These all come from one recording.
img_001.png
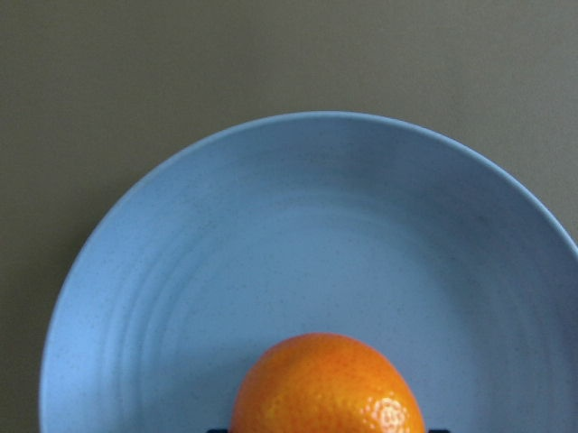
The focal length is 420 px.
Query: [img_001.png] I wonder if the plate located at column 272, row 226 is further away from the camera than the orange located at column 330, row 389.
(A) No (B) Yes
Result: (B) Yes
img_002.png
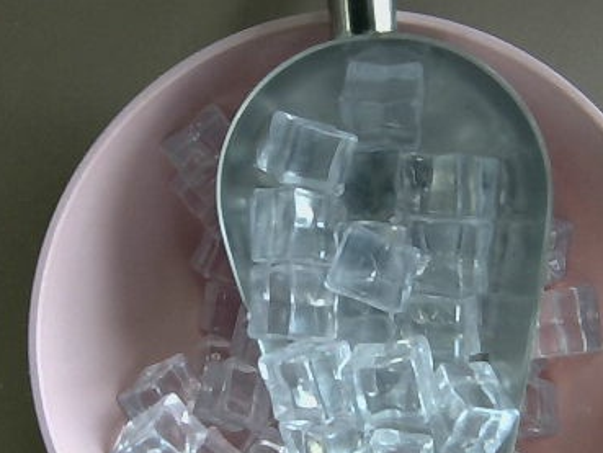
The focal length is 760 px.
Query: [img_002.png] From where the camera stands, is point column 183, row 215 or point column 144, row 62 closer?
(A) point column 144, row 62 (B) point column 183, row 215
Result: (B) point column 183, row 215
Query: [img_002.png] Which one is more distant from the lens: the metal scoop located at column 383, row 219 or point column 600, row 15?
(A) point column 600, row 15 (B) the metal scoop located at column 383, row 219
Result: (A) point column 600, row 15
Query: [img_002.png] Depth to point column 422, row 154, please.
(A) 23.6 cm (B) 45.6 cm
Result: (A) 23.6 cm
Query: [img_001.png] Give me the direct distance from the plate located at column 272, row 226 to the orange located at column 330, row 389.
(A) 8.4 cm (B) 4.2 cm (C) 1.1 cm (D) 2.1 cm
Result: (A) 8.4 cm
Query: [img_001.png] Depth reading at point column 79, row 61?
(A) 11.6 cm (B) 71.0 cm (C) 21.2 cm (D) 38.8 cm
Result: (C) 21.2 cm
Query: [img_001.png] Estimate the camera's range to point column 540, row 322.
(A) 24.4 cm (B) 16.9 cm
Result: (B) 16.9 cm
